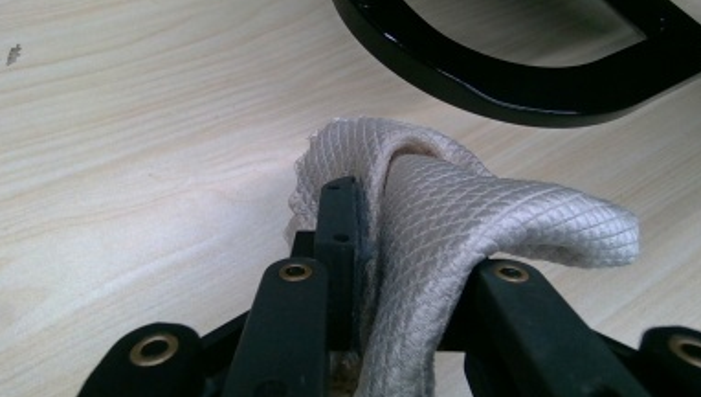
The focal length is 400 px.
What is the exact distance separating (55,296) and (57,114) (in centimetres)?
9.9

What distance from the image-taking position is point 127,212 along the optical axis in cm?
18.9

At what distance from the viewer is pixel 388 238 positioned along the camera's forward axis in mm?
90

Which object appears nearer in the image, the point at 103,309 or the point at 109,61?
the point at 103,309

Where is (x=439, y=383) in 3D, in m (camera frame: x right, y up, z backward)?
(0.038, -0.080, -0.173)

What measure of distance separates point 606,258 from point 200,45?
23.7 centimetres

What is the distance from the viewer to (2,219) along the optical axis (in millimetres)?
179

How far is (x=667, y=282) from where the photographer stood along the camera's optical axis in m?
0.209

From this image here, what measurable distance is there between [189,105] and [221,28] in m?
0.063

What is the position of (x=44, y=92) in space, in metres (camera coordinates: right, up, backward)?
(-0.167, 0.058, -0.212)

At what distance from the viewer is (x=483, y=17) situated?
11.17 inches

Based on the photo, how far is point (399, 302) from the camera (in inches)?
3.04

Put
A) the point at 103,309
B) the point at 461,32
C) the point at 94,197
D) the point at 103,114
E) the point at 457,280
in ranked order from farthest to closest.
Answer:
the point at 461,32 → the point at 103,114 → the point at 94,197 → the point at 103,309 → the point at 457,280

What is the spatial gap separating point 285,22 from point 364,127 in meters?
0.165

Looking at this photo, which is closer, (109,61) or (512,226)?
(512,226)

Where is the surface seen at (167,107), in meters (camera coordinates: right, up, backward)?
(-0.101, 0.050, -0.217)

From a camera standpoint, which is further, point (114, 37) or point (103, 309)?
point (114, 37)

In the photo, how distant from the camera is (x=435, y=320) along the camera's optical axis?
0.075 meters

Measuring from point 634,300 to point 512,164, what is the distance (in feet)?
0.298

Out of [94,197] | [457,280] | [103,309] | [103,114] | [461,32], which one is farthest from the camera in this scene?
[461,32]

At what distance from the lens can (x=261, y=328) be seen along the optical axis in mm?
59

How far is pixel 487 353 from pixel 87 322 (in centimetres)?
16.7

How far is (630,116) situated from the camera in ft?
0.849
